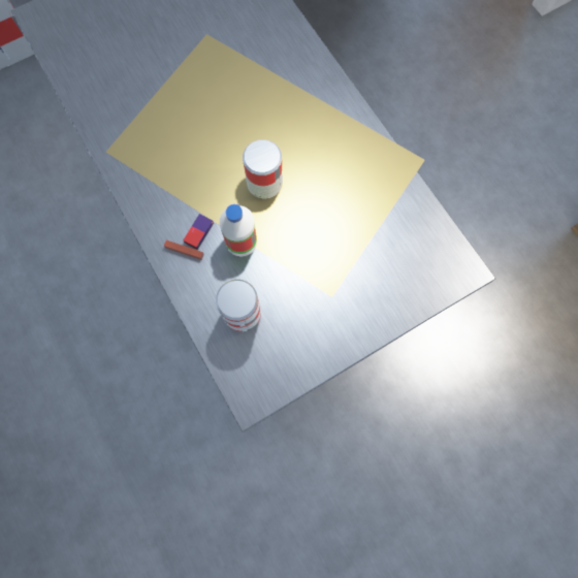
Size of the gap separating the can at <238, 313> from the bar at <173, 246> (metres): 0.10 m
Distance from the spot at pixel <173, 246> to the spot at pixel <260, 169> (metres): 0.23 m
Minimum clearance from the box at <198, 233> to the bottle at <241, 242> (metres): 0.04 m
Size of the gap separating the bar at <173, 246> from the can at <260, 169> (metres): 0.16 m
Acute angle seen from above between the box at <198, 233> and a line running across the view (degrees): 62 degrees
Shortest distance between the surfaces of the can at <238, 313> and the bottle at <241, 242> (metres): 0.08 m
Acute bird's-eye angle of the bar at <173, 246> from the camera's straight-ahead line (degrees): 70 degrees
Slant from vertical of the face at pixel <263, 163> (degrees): 90 degrees
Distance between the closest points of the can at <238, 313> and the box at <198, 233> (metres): 0.12 m
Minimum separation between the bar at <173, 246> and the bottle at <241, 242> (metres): 0.05 m
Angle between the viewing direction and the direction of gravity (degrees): 16 degrees
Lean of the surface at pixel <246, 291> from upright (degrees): 89 degrees
